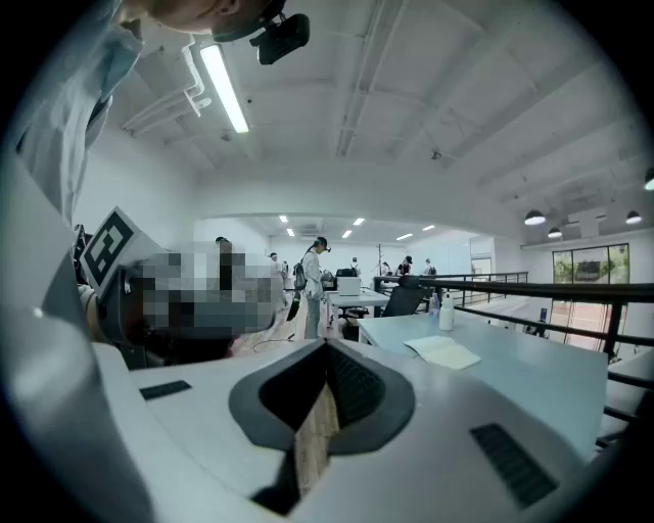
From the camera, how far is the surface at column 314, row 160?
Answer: The depth is 2679 mm.
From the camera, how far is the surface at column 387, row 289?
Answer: The depth is 2752 mm.
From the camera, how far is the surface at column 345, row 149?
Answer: The depth is 2549 mm.
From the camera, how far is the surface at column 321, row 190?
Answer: The depth is 2684 mm.
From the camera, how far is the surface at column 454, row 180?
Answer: The depth is 3124 mm.
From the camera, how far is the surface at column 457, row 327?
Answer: The depth is 730 mm.
